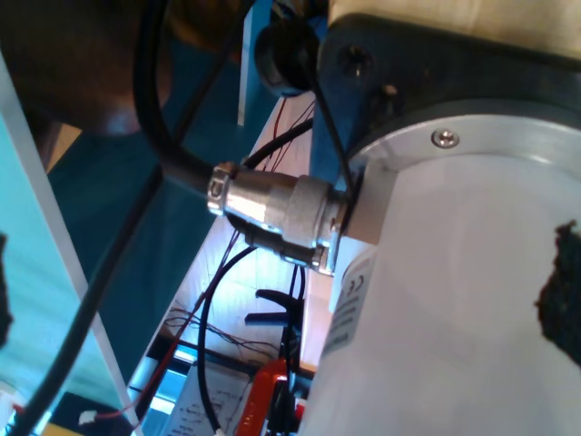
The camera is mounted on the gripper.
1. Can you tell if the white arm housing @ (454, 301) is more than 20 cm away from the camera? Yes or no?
No
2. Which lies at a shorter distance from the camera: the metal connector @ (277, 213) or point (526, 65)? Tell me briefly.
Of the metal connector @ (277, 213) and point (526, 65), the lower depth value goes to point (526, 65).
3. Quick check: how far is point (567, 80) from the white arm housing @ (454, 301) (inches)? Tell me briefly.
The distance of point (567, 80) from the white arm housing @ (454, 301) is about 2.9 in.
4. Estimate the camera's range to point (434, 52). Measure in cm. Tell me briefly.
Measured from the camera, point (434, 52) is 16.8 cm away.
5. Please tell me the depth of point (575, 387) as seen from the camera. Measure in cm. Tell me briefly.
Point (575, 387) lies at roughly 13.0 cm from the camera.
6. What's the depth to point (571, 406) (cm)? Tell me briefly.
Point (571, 406) lies at roughly 12.7 cm from the camera.
